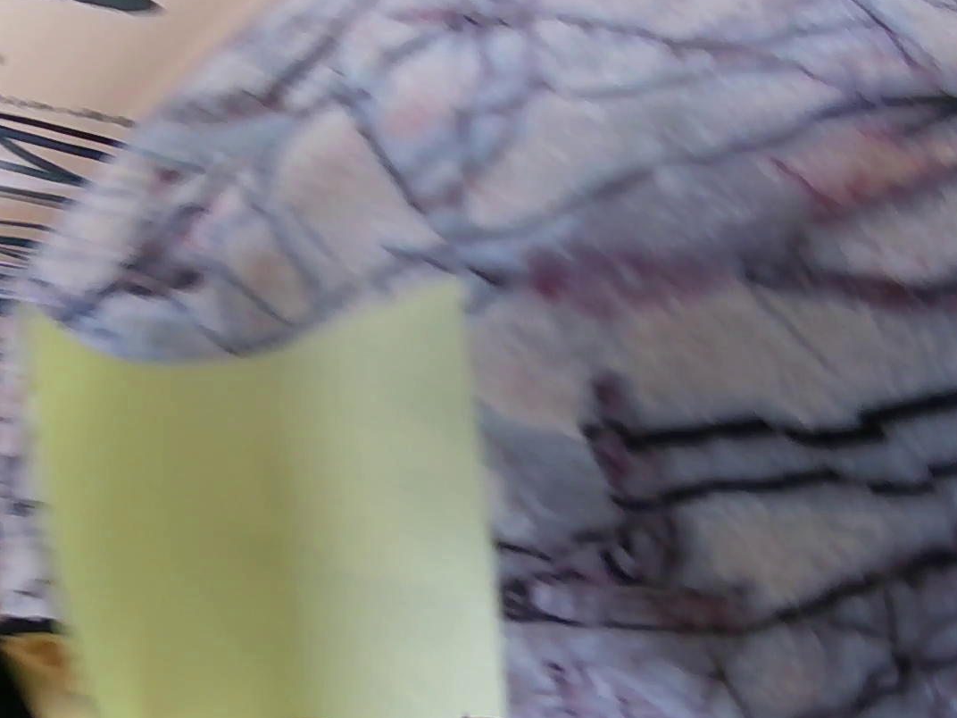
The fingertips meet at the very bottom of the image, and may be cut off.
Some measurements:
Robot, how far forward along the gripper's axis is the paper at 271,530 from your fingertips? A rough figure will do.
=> ~0.09 m.
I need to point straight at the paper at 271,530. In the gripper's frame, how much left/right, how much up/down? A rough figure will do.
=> Left: 0.04 m, down: 0.04 m.
